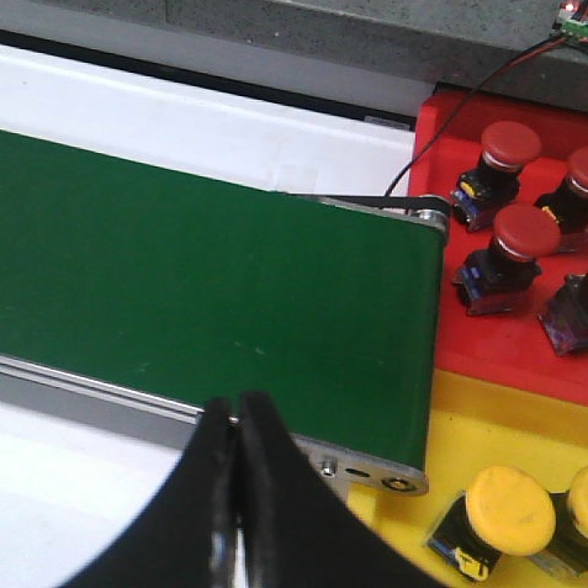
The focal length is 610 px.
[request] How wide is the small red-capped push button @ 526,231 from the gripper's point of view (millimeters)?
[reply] 36 mm
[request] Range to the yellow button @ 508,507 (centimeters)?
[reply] 26.6 cm
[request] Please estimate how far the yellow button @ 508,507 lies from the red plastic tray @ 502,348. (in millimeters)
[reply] 153 mm
